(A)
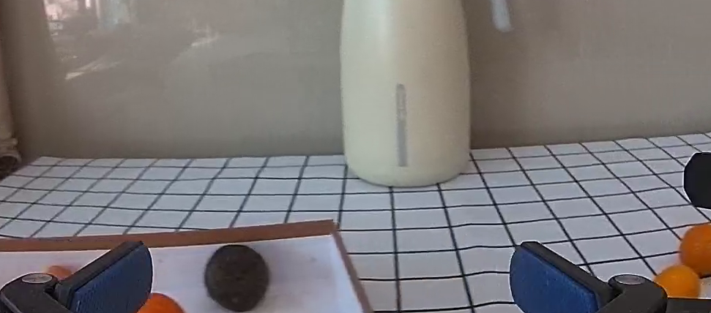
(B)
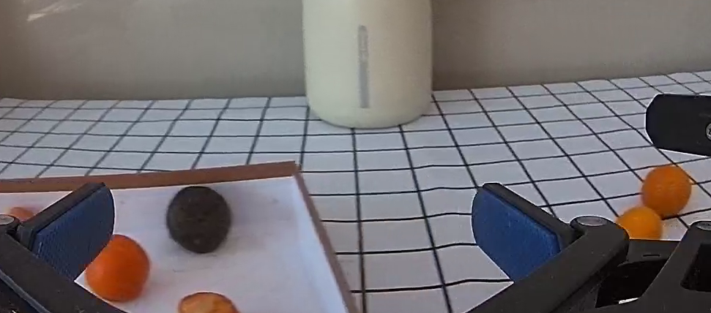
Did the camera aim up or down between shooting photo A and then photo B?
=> Down.
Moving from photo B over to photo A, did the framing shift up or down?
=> Up.
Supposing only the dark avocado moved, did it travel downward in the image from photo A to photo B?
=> No.
